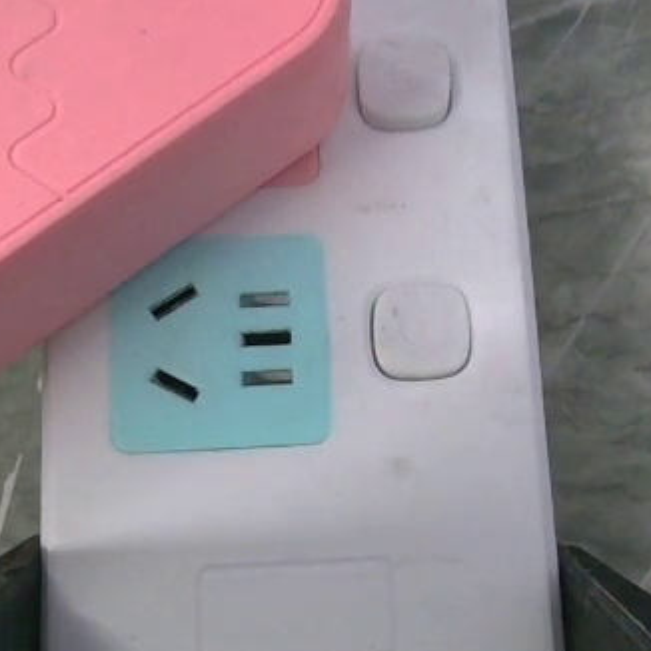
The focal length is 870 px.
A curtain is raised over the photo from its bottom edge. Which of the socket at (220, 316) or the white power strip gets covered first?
the white power strip
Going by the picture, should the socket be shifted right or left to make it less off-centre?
right
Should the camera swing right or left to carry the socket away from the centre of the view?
right
